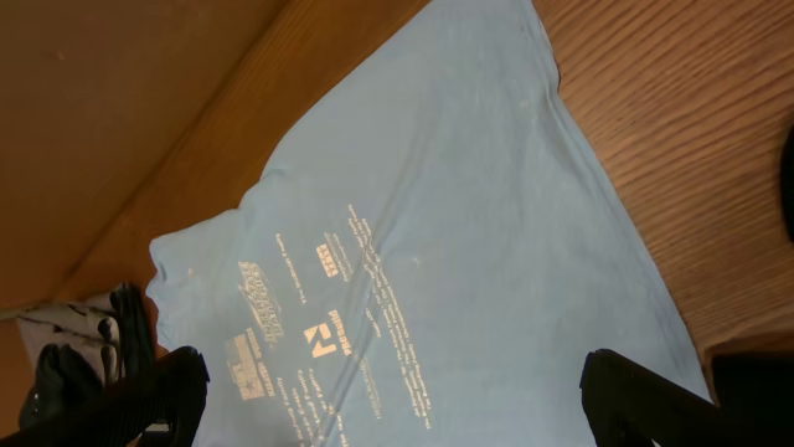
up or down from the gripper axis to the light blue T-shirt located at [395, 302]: Down.
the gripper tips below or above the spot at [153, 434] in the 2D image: Above.
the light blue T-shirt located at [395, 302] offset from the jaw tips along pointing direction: 0.30 metres.
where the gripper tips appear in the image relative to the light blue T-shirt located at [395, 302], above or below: Below.
